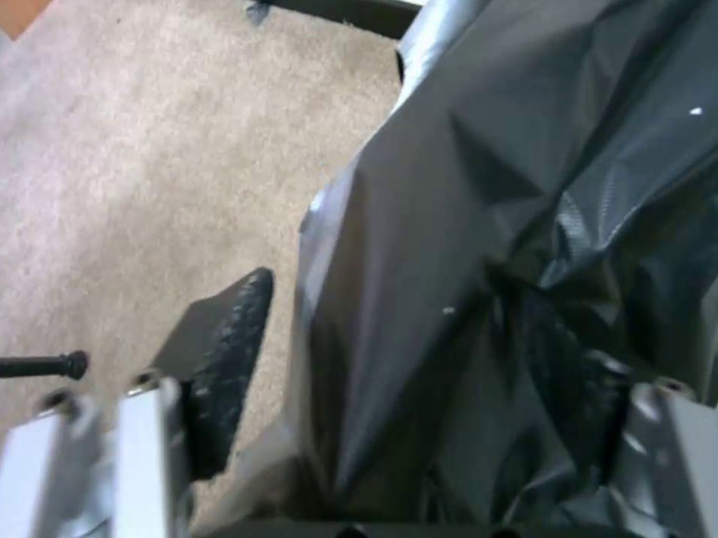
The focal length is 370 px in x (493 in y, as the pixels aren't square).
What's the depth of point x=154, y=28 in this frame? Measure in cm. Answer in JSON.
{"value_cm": 93.1}
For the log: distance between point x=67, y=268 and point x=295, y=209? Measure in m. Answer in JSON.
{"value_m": 0.494}
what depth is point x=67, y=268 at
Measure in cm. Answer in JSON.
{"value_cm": 72.5}
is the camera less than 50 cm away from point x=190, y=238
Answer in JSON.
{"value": false}
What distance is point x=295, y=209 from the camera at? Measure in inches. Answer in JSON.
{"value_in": 23.7}
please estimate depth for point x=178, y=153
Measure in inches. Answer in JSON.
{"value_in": 29.3}
